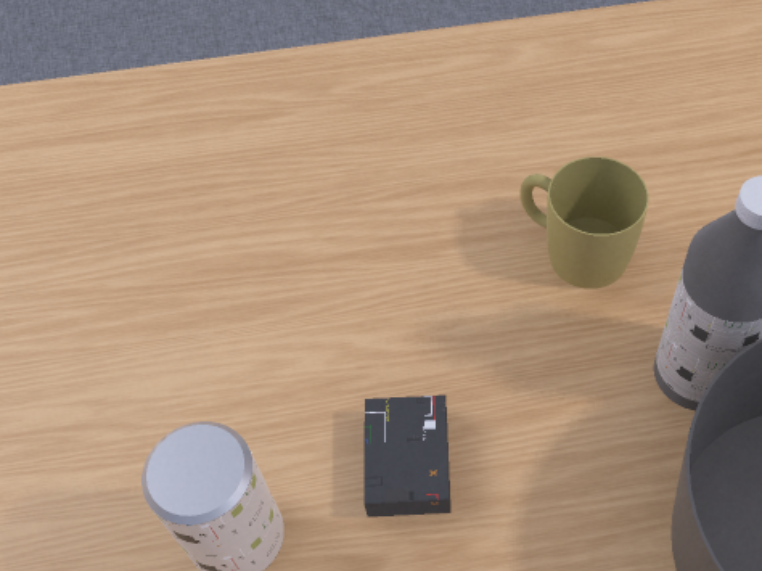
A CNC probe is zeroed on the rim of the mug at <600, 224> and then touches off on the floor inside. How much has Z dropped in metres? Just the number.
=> 0.072
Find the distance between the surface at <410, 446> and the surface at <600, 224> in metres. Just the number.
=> 0.256
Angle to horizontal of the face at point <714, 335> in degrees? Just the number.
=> 90
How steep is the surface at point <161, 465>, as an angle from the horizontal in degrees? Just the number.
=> 0
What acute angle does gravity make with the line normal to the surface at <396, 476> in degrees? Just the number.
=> 0
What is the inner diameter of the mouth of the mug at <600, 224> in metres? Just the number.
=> 0.073
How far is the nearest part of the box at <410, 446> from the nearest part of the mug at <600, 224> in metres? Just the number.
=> 0.145
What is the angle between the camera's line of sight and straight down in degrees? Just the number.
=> 33
